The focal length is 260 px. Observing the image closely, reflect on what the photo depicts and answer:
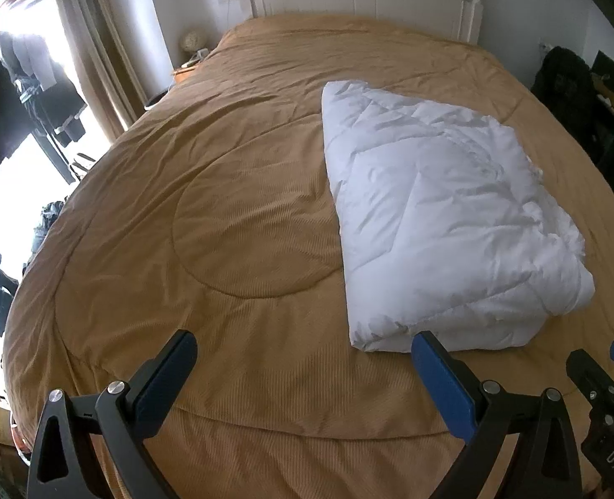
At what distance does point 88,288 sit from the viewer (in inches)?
10.78

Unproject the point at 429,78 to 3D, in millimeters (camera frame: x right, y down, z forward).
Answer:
(365, -509, 580)

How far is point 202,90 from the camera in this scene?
1.916 ft

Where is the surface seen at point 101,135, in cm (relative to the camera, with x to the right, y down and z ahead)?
(-142.1, -79.6, 122.6)

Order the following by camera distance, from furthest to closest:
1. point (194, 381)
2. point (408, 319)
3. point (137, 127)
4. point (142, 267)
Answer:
point (137, 127)
point (142, 267)
point (194, 381)
point (408, 319)

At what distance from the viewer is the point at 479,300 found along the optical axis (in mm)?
147

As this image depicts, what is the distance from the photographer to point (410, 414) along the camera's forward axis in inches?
7.16

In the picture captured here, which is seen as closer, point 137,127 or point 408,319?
point 408,319

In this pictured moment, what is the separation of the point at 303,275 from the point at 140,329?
0.203 meters

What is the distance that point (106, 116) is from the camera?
1161mm

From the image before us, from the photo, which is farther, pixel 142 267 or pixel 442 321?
pixel 142 267

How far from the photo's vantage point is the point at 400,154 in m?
0.221

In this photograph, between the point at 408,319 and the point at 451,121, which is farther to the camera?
the point at 451,121

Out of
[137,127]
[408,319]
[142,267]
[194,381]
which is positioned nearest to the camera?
[408,319]

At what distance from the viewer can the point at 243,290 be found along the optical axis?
26.5 centimetres

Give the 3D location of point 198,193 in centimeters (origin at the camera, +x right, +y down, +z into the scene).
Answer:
(-16.0, -8.4, 35.2)

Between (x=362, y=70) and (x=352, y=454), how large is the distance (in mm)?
818

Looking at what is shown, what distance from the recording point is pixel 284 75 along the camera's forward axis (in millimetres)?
590

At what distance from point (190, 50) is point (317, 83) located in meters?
1.298

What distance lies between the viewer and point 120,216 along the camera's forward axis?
1.121 feet

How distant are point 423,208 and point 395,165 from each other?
5.7 cm

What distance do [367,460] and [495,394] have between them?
0.179m

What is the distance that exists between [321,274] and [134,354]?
235 millimetres
